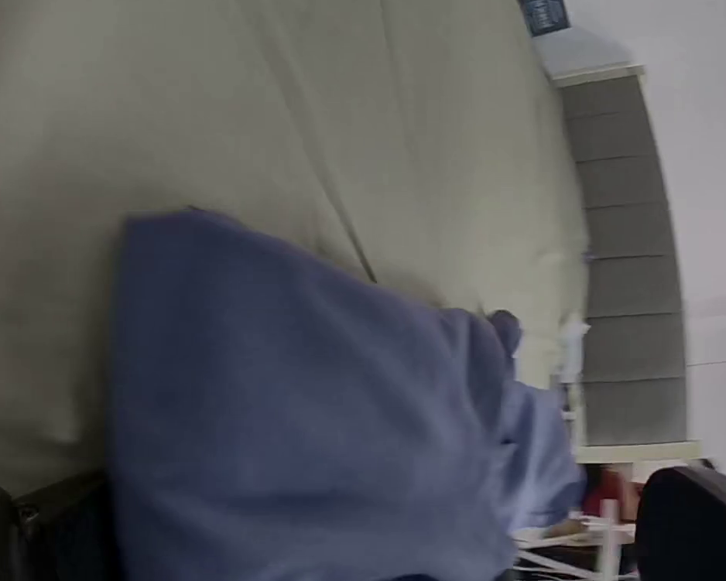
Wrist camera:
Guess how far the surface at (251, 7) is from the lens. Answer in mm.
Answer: 109 mm.
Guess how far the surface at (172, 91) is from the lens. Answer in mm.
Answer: 87 mm.
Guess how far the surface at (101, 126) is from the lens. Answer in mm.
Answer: 71 mm.
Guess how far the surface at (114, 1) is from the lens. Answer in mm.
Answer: 67 mm.
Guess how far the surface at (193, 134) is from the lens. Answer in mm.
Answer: 94 mm.
